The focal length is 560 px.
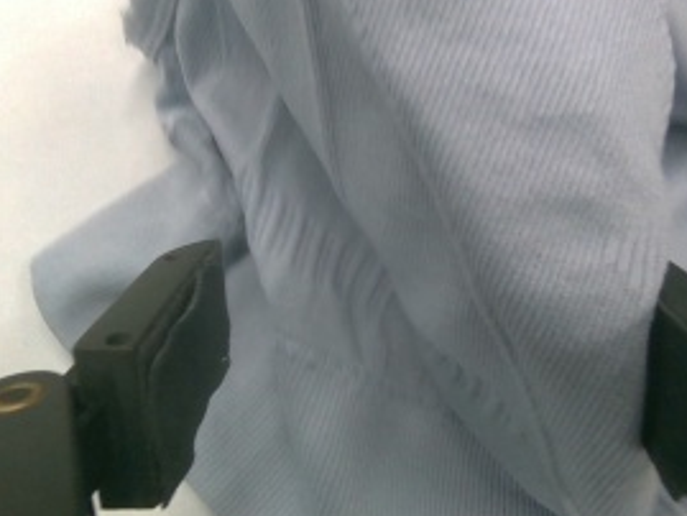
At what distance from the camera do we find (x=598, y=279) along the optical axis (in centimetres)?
6.9

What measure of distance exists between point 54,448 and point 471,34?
0.214ft

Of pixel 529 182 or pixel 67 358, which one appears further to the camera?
pixel 67 358

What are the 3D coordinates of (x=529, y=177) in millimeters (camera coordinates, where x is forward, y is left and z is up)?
(67, -23, 10)

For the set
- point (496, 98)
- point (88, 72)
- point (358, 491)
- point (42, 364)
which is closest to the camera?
point (496, 98)

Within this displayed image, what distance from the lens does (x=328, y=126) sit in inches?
3.27

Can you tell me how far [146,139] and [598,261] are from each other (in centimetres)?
14.4

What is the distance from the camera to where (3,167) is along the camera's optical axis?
0.163m

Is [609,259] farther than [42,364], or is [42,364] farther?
[42,364]

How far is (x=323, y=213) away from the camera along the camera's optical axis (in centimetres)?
10.6

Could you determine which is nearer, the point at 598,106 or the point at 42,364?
the point at 598,106

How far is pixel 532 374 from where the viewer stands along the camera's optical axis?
0.073 meters

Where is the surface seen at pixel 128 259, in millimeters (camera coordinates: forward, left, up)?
(145, 56, 0)

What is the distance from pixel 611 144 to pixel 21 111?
0.172m

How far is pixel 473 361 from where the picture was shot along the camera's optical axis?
8.0 centimetres

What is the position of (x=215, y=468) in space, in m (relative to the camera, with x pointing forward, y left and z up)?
(0.129, 0.029, -0.048)

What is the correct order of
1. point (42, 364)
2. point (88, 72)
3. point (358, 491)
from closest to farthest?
point (358, 491), point (42, 364), point (88, 72)

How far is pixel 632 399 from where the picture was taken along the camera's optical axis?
0.247 ft

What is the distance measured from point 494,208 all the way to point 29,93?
0.542 ft

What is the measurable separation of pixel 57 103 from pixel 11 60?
0.024m

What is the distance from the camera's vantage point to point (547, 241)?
68 millimetres

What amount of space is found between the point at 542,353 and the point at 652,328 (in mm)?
16

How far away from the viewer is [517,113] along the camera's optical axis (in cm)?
6.6
